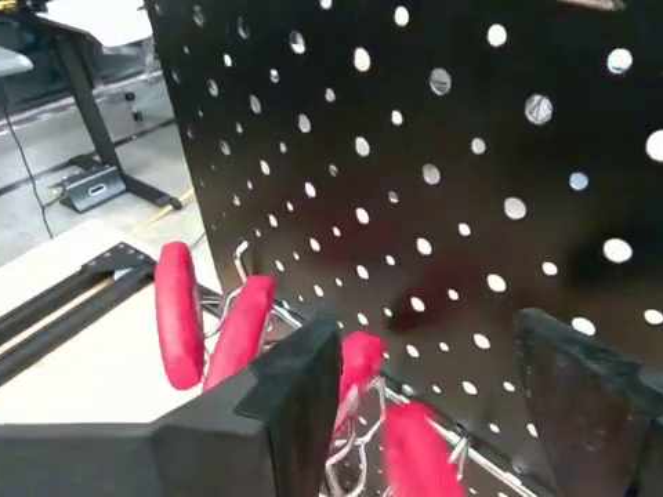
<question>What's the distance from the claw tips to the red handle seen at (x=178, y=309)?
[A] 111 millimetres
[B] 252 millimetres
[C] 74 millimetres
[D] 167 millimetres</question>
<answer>[A] 111 millimetres</answer>
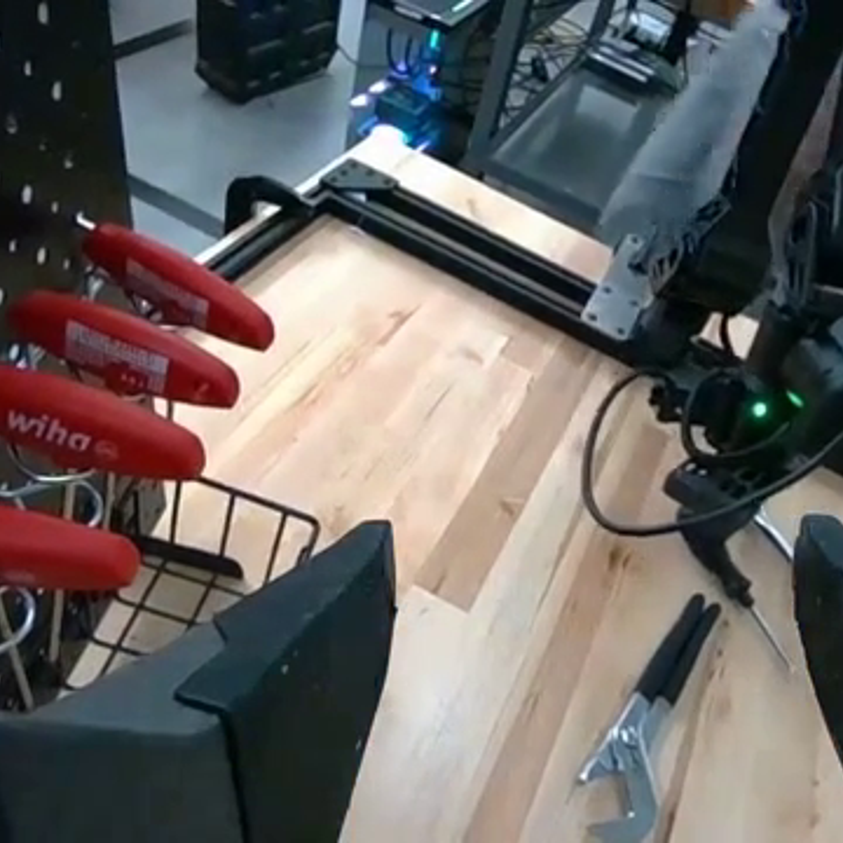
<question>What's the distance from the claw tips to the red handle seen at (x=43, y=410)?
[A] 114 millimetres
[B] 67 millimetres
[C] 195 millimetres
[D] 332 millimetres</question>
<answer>[C] 195 millimetres</answer>
